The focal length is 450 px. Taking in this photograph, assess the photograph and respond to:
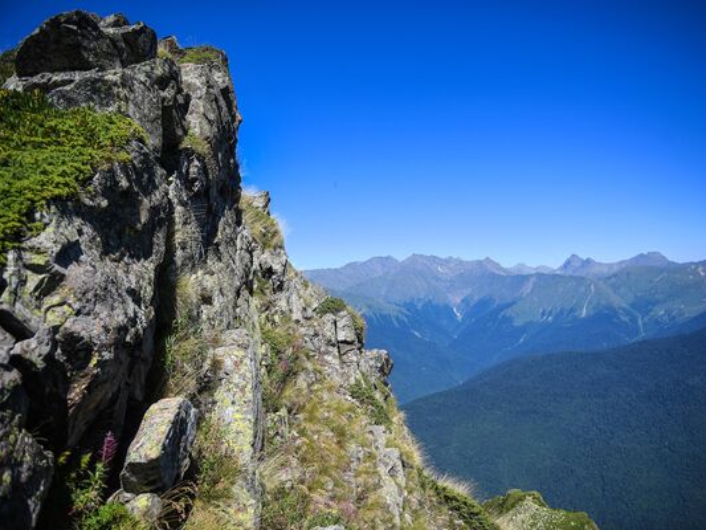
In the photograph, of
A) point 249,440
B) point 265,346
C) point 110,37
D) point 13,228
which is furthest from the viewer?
point 265,346

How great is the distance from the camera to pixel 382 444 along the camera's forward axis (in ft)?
49.4

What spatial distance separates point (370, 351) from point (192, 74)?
56.4 feet

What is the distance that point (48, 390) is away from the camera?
461cm

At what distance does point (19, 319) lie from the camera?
14.9 ft

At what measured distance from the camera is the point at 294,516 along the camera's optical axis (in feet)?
27.3

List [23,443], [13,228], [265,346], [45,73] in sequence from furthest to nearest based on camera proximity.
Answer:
[265,346] → [45,73] → [13,228] → [23,443]

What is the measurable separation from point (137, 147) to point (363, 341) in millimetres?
18279

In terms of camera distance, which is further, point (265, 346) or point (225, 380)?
point (265, 346)

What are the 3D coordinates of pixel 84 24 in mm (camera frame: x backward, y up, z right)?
(-9377, 4913, -5497)

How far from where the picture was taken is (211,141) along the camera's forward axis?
13677mm

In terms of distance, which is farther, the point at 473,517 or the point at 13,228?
the point at 473,517

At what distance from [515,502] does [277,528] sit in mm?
25597

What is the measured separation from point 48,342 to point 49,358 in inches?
6.4

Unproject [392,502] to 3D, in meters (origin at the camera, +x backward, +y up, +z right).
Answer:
(-12.39, -6.56, 1.09)

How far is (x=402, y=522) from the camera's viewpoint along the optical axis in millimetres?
12354

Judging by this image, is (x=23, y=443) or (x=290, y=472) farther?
(x=290, y=472)

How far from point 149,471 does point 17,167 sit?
3.98 meters

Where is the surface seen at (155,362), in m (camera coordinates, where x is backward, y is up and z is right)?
(-7.52, -1.60, -3.25)

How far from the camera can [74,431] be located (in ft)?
16.6

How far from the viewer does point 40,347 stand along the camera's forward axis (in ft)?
14.9

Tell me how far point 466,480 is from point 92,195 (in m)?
20.0

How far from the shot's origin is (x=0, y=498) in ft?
12.2
